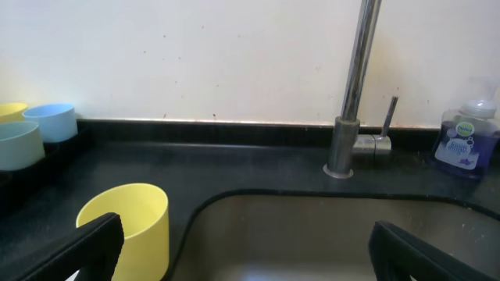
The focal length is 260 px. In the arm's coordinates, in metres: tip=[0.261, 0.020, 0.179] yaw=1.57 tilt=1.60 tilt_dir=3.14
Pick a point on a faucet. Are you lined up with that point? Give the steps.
Faucet: at (355, 86)
Going straight down, the gripper lands: below the image
Gap right in the image: about 0.146 m
Gap up in the image: about 0.283 m
Image right, in the arm's axes = (cos(yaw), sin(yaw)) = (cos(1.57), sin(1.57)) = (0.001, 1.000)
Image up, in the arm's axes = (-sin(yaw), cos(yaw)) = (-1.000, 0.001)
Move = gap right * image right + gap up * image up = 0.146 * (0.001, 1.000) + 0.283 * (-1.000, 0.001) = (-0.283, 0.146) m
New position = tip + move = (0.261, 0.020) + (-0.283, 0.146) = (-0.022, 0.166) m
Length of the move = sqrt((-0.283)^2 + 0.146^2) = 0.318 m
Lined up (within 0.02 m)? 0.318 >= 0.02, so no
